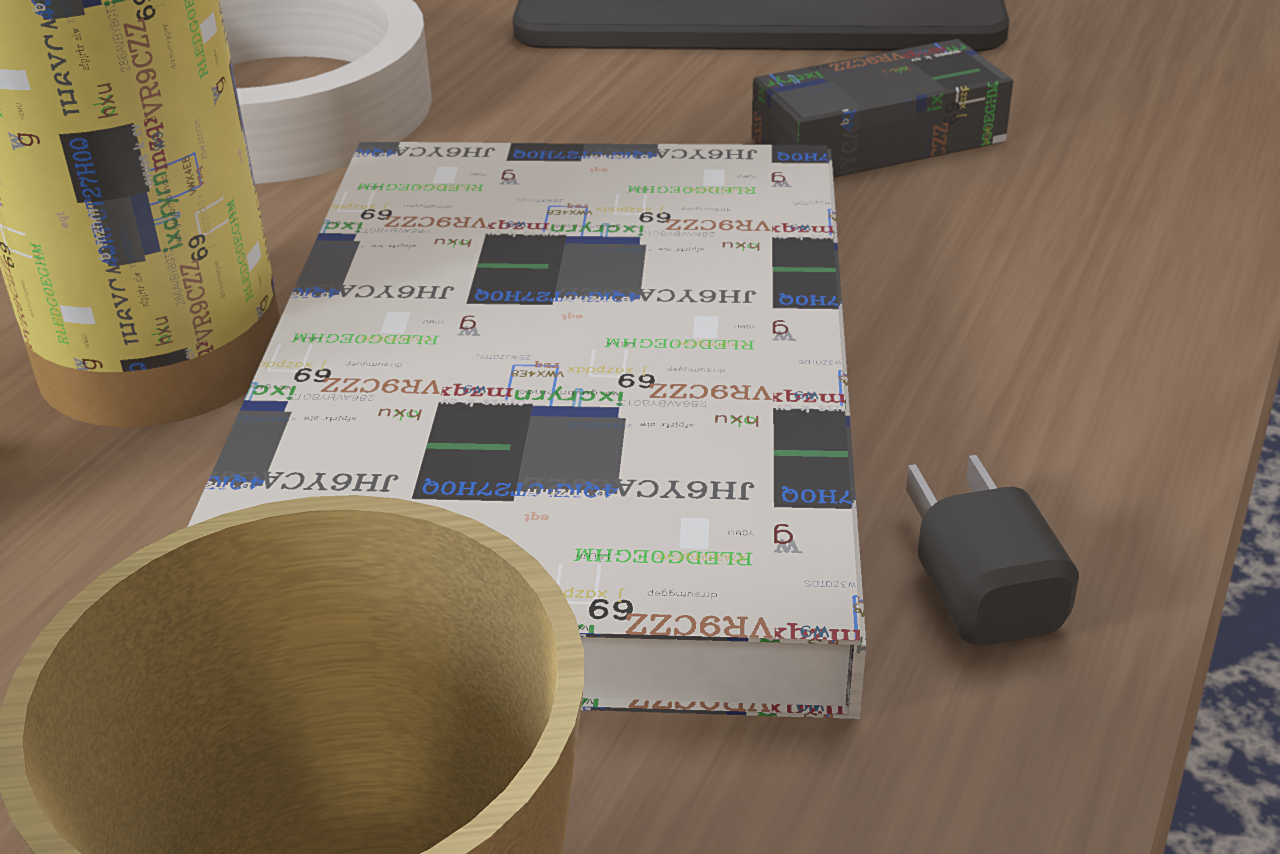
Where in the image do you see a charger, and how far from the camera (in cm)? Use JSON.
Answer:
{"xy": [993, 559], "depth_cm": 28.1}

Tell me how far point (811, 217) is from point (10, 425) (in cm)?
19.0

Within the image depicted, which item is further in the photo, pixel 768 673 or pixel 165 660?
pixel 768 673

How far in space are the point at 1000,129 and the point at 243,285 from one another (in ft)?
0.72

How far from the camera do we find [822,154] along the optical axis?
405 millimetres

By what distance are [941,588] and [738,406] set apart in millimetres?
56

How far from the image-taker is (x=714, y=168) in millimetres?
400

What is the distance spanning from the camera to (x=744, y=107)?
47.1 cm

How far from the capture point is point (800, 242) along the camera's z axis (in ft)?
1.21

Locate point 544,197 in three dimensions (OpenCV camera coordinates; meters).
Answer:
(-0.024, -0.057, 0.390)

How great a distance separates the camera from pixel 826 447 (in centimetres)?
30.7

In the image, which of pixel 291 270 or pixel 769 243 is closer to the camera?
pixel 769 243

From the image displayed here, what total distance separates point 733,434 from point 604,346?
0.135 ft

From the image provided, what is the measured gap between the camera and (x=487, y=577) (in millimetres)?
203

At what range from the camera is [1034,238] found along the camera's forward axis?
15.99 inches

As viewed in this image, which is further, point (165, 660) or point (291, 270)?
point (291, 270)

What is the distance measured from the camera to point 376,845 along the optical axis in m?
0.24

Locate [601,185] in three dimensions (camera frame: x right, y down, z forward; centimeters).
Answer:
(-1.0, -6.0, 39.4)
